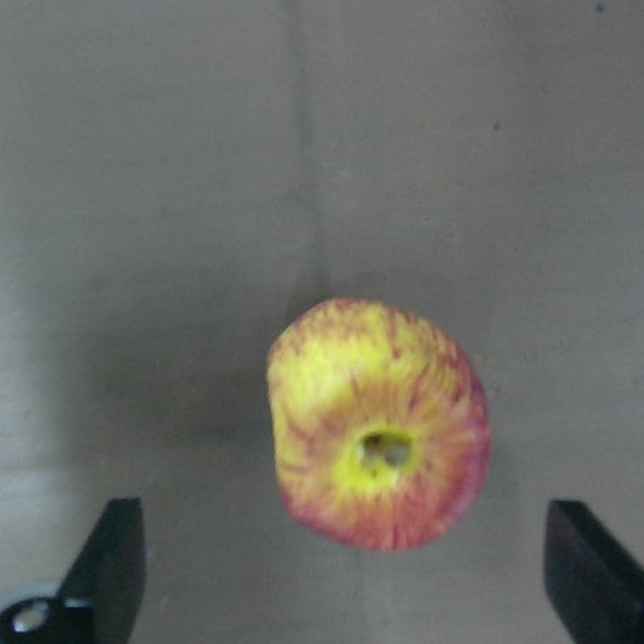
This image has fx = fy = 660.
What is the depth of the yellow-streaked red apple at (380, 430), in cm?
17.5
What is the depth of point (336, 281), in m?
0.223
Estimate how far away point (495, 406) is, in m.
0.232
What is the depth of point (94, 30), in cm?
20.6
